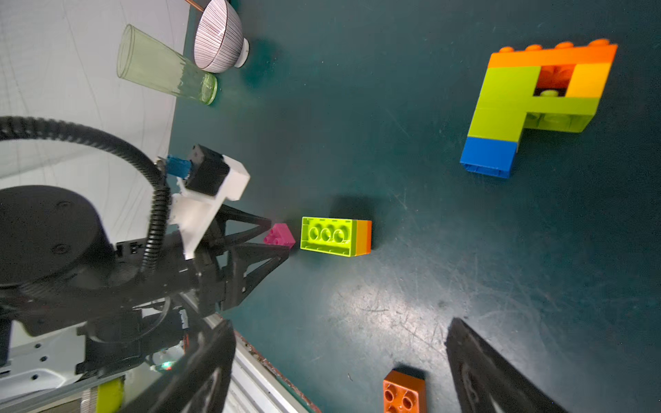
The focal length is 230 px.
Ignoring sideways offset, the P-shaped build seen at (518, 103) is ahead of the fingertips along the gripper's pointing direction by 109 mm.
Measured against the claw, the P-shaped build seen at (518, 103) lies right.
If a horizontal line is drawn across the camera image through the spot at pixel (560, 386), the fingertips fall above it.
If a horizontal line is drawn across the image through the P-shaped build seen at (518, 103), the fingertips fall below it.
